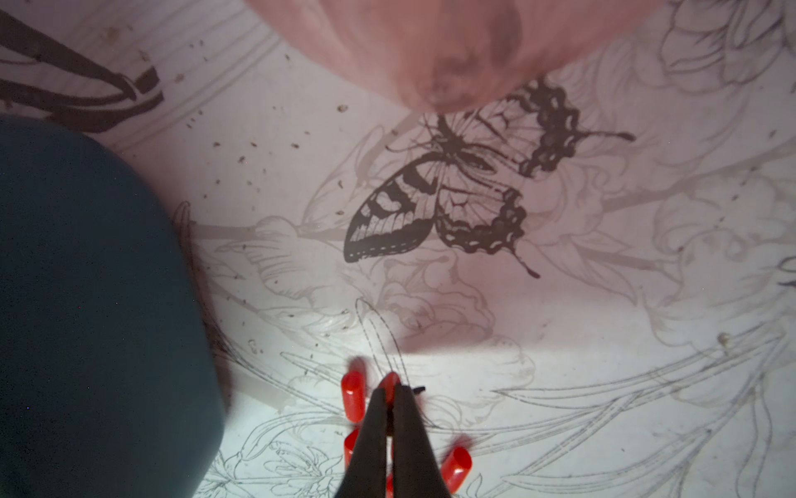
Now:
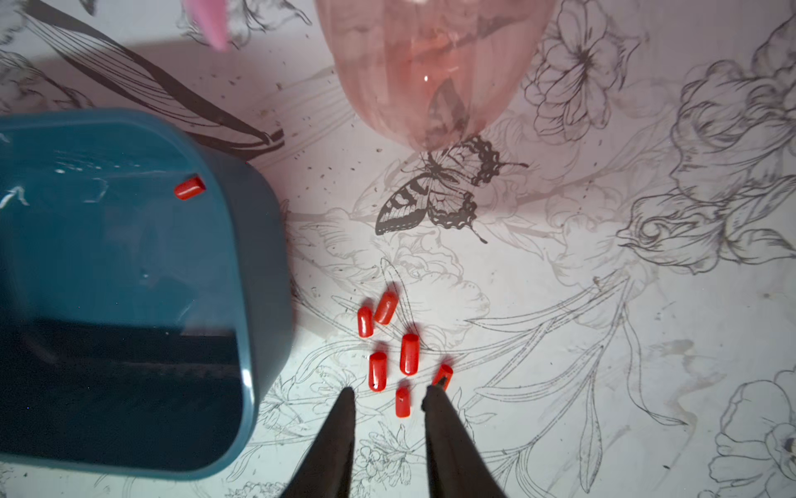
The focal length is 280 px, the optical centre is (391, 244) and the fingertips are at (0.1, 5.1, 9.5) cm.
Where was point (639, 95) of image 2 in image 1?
out of view
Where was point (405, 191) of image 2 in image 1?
[394, 188]
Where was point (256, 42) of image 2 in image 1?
out of view
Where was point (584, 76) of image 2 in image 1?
out of view
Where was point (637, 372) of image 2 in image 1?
[757, 465]
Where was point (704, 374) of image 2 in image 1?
out of view
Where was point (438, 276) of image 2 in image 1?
[452, 327]
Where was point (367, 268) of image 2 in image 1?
[334, 314]
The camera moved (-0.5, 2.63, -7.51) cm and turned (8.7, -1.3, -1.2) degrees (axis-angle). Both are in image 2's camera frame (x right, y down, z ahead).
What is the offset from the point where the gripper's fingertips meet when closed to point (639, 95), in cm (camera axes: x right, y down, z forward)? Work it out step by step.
Same point in image 1: out of view, so can't triangulate
Depth ≈ 14.4 cm
Right of the camera ≈ 12.8 cm
Down from the camera ≈ -7.1 cm
From the fingertips = (right, down, depth) - fingertips = (12.8, -7.1, 14.4) - (0.1, 5.1, 9.5) = (12.7, -12.2, 4.9) cm
Would closing now pinch that exact spot? no
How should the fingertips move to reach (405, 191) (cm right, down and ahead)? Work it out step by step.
Same point in image 1: (394, 188)
Lens distortion: small
Without the rotation = (394, 188) rotated by (-8.7, 1.3, 1.2) degrees = (401, 231)
Shift in y = 231 - 191 = 40 px
Pixels from centre = 231 - 244 = -13 px
Depth = (focal length × move down - pixels from centre × move ahead) / shift = (280 × 2.63 - (-13) × (-7.51)) / 40 = (736.4 - 97.63) / 40 = 638.77 / 40 = 16.0 cm
Right of the camera ≈ 0.8 cm
Down from the camera ≈ -2.8 cm
From the fingertips = (right, down, depth) - fingertips = (0.8, -2.8, 16.0) - (0.1, 5.1, 9.5) = (0.7, -7.9, 6.5) cm
Would closing now pinch that exact spot? no
